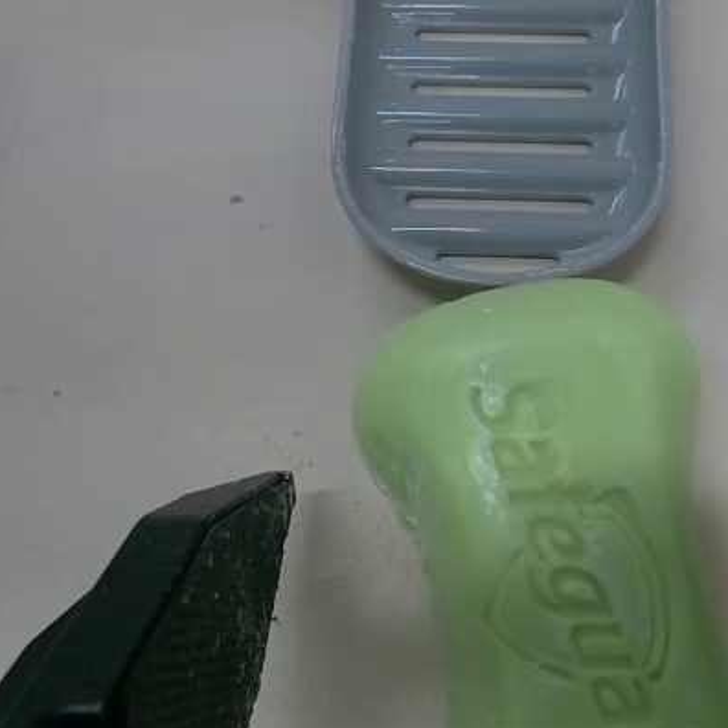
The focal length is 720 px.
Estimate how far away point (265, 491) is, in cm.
9.1
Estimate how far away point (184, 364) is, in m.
0.110
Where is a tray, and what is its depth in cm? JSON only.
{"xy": [504, 127], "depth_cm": 11.7}
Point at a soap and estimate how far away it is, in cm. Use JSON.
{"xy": [585, 609], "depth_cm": 7.8}
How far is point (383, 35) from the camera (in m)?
0.120
